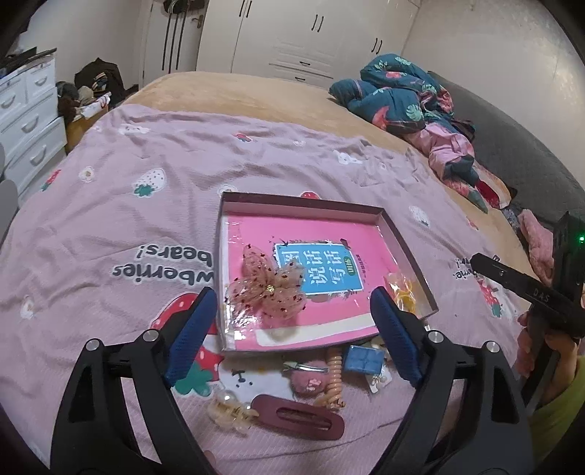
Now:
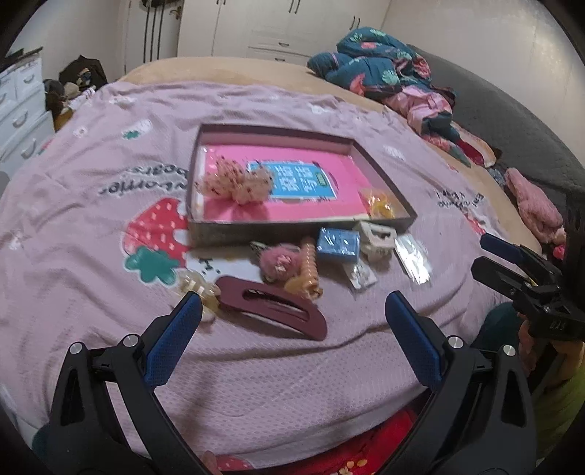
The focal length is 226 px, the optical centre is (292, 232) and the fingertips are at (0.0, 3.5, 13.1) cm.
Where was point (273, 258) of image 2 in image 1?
[305, 381]
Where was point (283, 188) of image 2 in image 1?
[312, 281]
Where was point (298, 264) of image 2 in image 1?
[326, 381]
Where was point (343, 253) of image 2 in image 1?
[369, 371]
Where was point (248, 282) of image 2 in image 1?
[281, 399]
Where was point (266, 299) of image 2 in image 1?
[296, 413]
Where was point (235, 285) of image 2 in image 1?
[270, 403]
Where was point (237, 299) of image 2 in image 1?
[272, 417]
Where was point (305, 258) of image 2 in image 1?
[332, 372]
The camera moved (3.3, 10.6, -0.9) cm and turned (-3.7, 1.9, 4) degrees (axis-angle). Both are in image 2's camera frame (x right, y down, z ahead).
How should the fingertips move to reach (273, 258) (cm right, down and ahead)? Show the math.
Match in image 1: (305, 381)
Lens distortion: too large to triangulate
Depth by eye ≈ 20.0 cm
Right of the camera = (x - centre x) · depth / focal length = (273 - 292) · 20.0 / 226 = -1.7 cm
Down from the camera = (y - centre y) · depth / focal length = (258 - 232) · 20.0 / 226 = 2.3 cm
From the fingertips = (right, down, depth) - fingertips = (-1.7, 2.3, 20.0) - (0.0, 3.5, 13.1) = (-1.7, -1.2, 6.9) cm
Between the fingers? no
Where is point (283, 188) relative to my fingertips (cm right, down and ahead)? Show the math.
Match in image 1: (312, 281)
Lens distortion: small
Without the rotation = (312, 281) rotated by (3.7, -1.9, -4) degrees = (307, 265)
Disparity in y = 265 - 188 = 77 px
Pixels from centre = 265 - 232 = 33 px
Depth = (focal length · move down - pixels from centre · move ahead) / disparity = (226 · 10.6 - 33 · (-0.9)) / 77 = (2395.6 - (-29.7)) / 77 = 2425.3 / 77 = 31.5 cm
Right of the camera ≈ -1.2 cm
Down from the camera ≈ -6.3 cm
From the fingertips = (right, down, depth) - fingertips = (-1.2, -6.3, 31.5) - (0.0, 3.5, 13.1) = (-1.2, -9.8, 18.4) cm
Between the fingers? no
